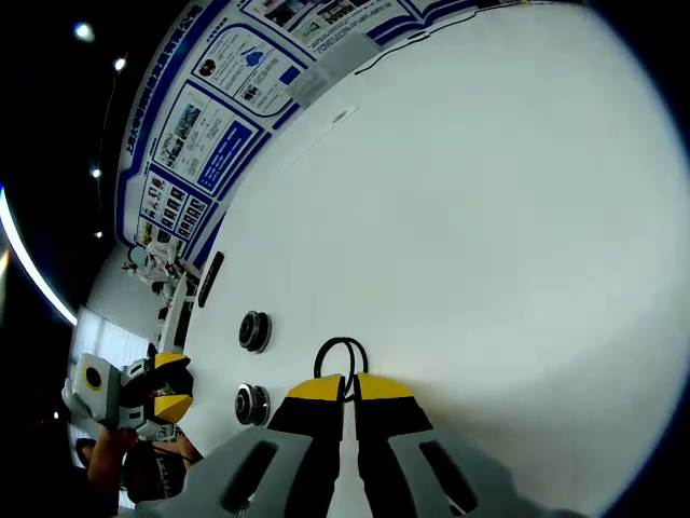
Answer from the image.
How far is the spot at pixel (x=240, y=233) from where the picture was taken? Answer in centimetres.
49.4 centimeters.
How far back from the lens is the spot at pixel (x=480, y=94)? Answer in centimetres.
15.1 centimeters.
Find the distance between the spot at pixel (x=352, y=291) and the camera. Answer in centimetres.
16.3 centimeters.
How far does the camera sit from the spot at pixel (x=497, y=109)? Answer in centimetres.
13.1 centimeters.
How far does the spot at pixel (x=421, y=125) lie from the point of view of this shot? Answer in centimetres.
19.4 centimeters.
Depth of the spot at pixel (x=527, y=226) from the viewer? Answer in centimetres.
9.2 centimeters.
